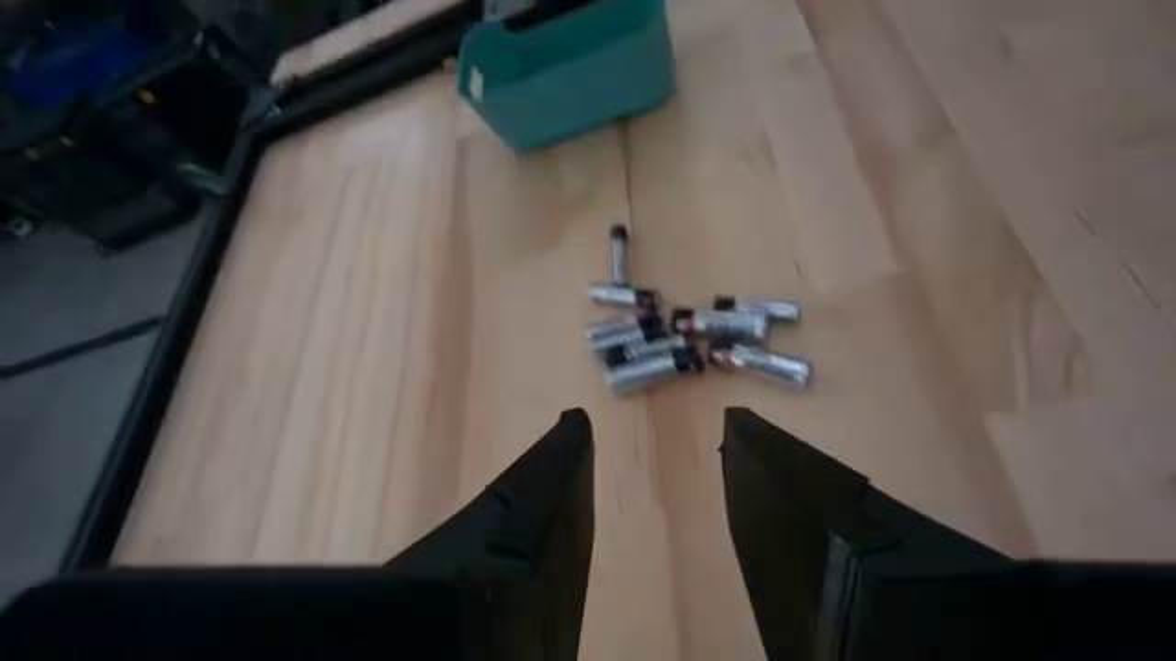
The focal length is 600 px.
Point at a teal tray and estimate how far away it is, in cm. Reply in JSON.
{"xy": [561, 76], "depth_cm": 38.6}
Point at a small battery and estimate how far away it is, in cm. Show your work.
Pixel: (631, 377)
Edge pixels: (609, 384), (701, 356)
Span in the image = √((701 - 609)² + (384 - 356)²) = 96 px
Physical span ≈ 4.9 cm
Depth = focal length × physical span / span in the image = 600 × 4.9 / 96 = 30.6 cm
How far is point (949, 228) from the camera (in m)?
0.290
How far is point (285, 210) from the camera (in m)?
0.545
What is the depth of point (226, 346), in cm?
47.3
